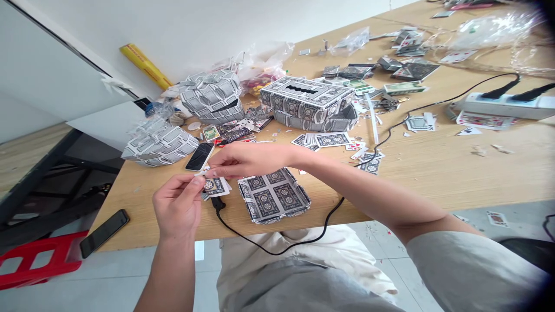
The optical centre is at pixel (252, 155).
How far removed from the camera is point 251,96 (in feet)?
2.078

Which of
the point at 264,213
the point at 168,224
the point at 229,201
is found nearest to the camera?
the point at 168,224

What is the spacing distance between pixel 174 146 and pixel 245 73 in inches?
21.38

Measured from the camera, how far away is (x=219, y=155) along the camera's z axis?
19.8cm

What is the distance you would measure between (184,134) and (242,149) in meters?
0.366

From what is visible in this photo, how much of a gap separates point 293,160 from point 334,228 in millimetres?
389

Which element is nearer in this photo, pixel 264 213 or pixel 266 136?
pixel 264 213

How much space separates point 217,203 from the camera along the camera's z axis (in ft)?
1.157

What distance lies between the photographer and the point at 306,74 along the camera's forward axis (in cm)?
63.3

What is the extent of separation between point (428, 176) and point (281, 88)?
45.8 centimetres

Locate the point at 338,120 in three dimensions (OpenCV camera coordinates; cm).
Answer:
(23.0, -12.4, 36.5)

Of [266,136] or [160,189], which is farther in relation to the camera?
[266,136]

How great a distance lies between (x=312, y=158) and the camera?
183 mm

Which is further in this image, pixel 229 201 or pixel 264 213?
pixel 229 201

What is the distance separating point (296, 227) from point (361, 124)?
0.419 m

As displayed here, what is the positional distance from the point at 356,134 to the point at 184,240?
514 mm

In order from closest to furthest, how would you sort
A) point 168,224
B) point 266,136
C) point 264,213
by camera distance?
point 168,224, point 264,213, point 266,136

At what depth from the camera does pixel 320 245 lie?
13.88 inches

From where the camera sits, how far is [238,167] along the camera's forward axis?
0.628 feet

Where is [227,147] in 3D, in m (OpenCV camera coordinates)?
(-0.036, -0.015, 0.193)

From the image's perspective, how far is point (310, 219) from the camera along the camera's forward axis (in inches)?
11.87

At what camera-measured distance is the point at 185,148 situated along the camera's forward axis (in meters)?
0.502

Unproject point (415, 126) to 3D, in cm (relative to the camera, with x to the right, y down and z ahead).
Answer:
(42.9, -10.2, 35.8)
